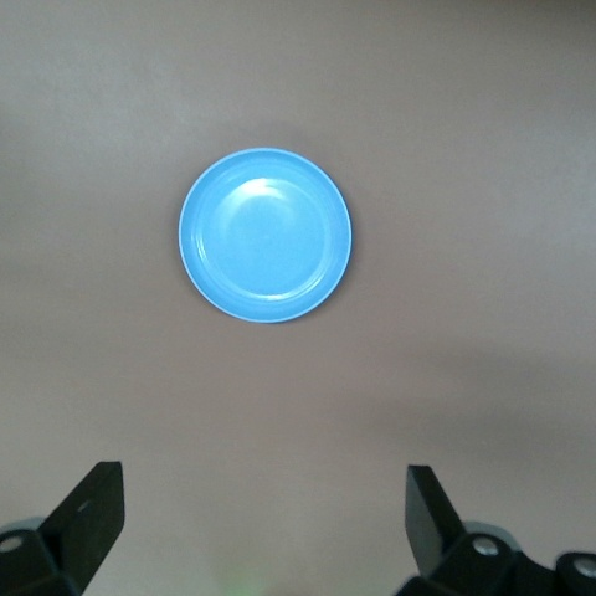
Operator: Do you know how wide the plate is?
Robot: 0.199 m.
